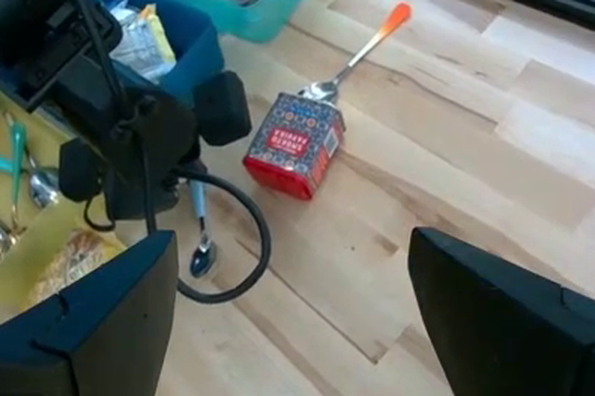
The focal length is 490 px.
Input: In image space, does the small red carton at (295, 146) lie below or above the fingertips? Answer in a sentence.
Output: The small red carton at (295, 146) appears above the fingertips in the image.
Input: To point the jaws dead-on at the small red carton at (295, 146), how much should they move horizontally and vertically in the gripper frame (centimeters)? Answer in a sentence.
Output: In the end effector's frame, pointing the fingers straight at the small red carton at (295, 146) calls for a shift of 2.2 centimeters to the right and 7.7 centimeters down.
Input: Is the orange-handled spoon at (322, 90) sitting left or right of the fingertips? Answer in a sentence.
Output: To bring the tool in line with the orange-handled spoon at (322, 90), nudge it right.
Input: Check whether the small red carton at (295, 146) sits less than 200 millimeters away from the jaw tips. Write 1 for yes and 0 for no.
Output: 0
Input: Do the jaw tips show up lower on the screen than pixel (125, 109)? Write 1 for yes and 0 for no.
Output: 1.
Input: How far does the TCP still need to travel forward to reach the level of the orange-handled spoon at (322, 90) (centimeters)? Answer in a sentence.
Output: Counting only the direction the gripper points, the orange-handled spoon at (322, 90) is ahead of the jaw tips by 39.7 centimeters.
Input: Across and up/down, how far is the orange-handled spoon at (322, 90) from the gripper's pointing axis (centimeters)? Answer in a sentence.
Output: In the end effector's frame, pointing the fingers straight at the orange-handled spoon at (322, 90) calls for a shift of 5.4 centimeters to the right and 4.2 centimeters down.
